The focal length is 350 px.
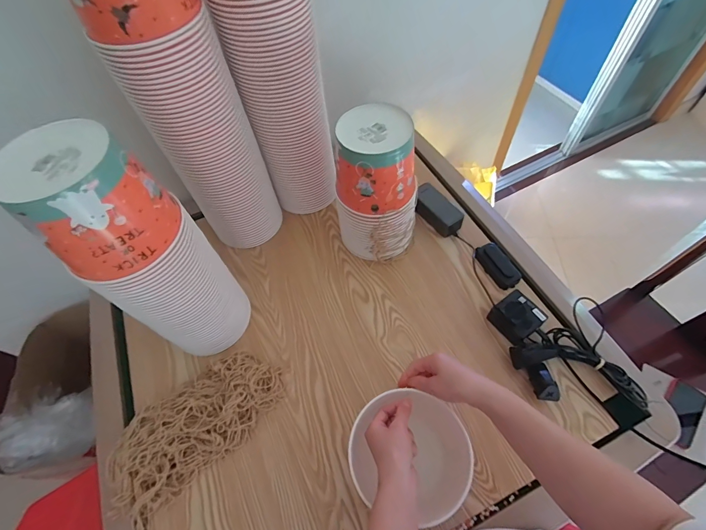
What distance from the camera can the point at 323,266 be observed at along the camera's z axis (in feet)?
2.611

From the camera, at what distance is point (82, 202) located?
1.200 ft

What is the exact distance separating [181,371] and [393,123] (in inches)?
24.06

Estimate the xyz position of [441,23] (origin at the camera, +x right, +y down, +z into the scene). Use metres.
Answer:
(0.308, -0.837, 1.224)

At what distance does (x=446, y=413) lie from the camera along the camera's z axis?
1.916 feet

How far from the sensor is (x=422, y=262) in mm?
782

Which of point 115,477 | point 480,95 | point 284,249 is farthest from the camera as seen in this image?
point 480,95

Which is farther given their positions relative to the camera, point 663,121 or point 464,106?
point 663,121

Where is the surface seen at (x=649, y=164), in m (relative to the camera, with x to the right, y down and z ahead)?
(1.582, -0.535, 1.880)

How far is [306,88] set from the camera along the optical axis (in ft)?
2.123

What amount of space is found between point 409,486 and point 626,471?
0.751 feet

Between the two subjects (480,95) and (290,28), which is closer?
(290,28)

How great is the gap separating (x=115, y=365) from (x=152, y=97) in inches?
20.38

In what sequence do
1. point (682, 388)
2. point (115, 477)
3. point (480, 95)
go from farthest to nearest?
point (480, 95) → point (682, 388) → point (115, 477)

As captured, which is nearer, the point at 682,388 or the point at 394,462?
the point at 394,462

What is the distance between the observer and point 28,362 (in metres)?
0.975

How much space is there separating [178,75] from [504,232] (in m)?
0.699

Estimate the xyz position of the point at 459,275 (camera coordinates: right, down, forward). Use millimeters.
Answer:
(228, 23, 756)

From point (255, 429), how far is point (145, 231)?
0.390 metres

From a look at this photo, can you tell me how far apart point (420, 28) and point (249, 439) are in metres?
1.371

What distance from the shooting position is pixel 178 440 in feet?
1.899

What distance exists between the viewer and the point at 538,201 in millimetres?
1872

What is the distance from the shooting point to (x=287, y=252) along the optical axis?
823mm
